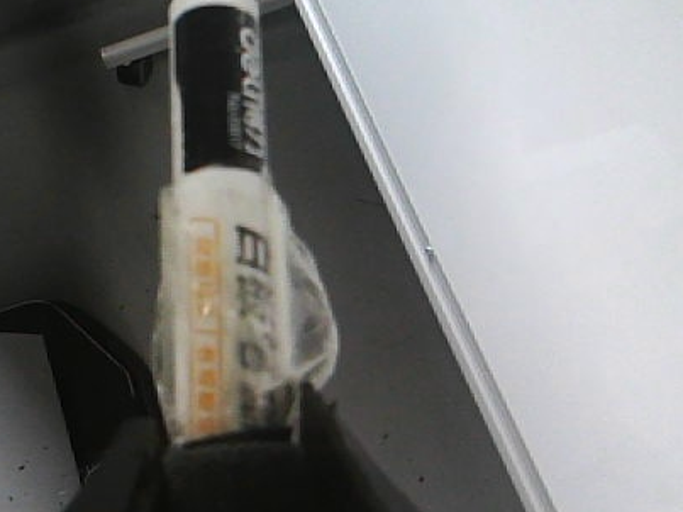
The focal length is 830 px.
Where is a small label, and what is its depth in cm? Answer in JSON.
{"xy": [217, 38], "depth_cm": 13.1}
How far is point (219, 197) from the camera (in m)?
0.122
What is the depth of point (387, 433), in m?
1.094
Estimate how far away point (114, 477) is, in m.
0.095
